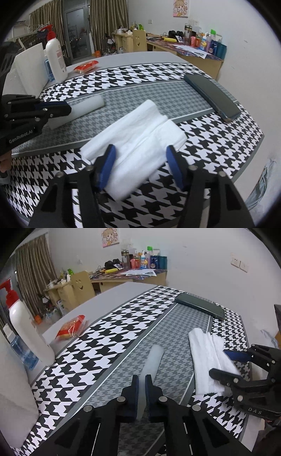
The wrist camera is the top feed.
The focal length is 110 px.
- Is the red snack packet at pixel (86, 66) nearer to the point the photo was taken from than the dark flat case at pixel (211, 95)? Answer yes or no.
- No.
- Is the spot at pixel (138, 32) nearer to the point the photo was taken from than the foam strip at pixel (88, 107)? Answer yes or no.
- No.
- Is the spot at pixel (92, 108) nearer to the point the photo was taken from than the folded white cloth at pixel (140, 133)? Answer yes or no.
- No.
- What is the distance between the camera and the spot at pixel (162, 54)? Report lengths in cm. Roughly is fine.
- 41 centimetres.
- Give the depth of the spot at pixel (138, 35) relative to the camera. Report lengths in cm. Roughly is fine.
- 82 centimetres.
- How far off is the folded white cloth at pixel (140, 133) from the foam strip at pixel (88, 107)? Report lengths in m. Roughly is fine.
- 0.10 metres.
